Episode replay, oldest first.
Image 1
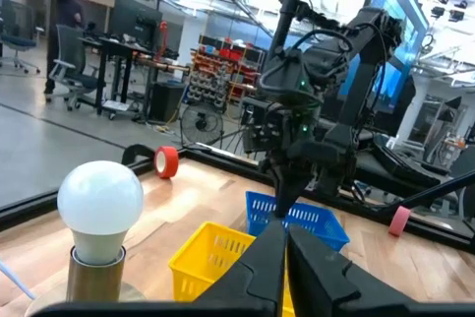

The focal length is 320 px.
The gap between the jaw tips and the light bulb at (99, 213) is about 15.2 cm.
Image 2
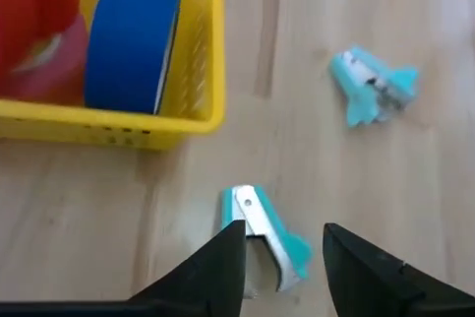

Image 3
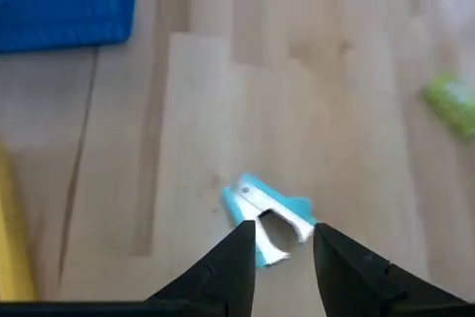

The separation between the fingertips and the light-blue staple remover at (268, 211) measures 7.8 cm.
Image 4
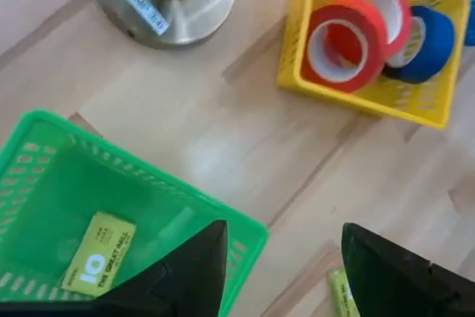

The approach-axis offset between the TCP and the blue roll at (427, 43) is 18.0 cm.
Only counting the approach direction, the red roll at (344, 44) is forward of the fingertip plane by 15.3 cm.
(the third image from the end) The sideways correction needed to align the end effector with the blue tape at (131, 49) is 5.4 cm to the left.
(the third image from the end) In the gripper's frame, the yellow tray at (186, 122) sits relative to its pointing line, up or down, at 3.7 cm up.
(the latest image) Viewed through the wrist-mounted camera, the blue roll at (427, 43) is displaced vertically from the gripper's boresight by 7.2 cm up.
